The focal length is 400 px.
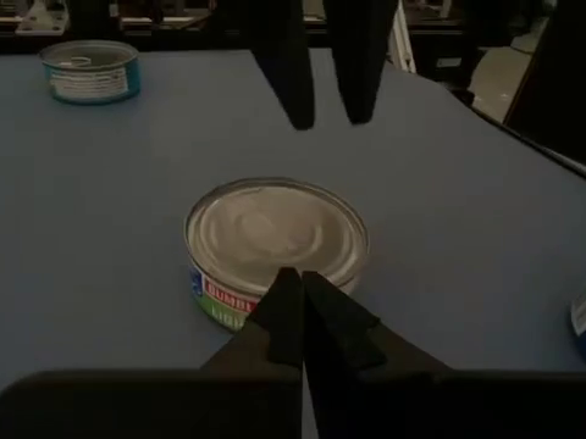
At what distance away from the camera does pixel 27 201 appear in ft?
0.752

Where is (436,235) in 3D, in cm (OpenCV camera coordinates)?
(8.7, 1.0, 24.7)

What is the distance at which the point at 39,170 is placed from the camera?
0.842 ft

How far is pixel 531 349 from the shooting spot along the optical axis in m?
0.187

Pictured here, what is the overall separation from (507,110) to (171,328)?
293.2cm

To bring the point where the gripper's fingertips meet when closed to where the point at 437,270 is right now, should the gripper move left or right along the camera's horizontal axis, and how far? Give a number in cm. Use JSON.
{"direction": "right", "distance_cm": 7.6}

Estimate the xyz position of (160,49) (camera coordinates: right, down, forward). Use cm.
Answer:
(-16.3, -20.9, 47.8)

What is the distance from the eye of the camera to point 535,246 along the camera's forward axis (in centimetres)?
24.8

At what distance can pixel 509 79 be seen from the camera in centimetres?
310.2

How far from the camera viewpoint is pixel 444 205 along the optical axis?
27.3 centimetres

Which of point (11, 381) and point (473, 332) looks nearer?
point (11, 381)

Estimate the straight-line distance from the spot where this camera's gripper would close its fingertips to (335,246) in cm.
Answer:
6.7

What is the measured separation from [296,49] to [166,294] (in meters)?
0.124

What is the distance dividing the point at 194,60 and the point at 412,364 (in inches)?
18.37

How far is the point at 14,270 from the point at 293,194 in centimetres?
14.4

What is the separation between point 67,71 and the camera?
1.062 feet

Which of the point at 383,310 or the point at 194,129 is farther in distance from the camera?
the point at 194,129

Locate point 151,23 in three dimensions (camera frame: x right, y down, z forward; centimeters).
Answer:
(-17.9, -24.8, 49.0)

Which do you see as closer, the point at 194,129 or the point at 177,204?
the point at 177,204

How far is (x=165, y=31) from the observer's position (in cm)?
47.8

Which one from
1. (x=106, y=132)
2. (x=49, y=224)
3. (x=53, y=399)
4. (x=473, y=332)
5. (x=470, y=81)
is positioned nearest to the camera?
(x=53, y=399)

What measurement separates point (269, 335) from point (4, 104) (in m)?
0.376

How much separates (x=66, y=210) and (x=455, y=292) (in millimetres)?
225

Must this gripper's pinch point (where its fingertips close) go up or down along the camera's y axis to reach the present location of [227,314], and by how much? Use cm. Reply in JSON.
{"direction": "down", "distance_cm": 1.9}

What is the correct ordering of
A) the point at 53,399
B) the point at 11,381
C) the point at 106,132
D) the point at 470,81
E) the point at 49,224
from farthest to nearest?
the point at 470,81 > the point at 106,132 > the point at 49,224 > the point at 11,381 > the point at 53,399

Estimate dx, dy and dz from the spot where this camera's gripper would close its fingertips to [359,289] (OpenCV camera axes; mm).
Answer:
(30, 16, 95)

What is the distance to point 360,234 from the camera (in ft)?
0.600
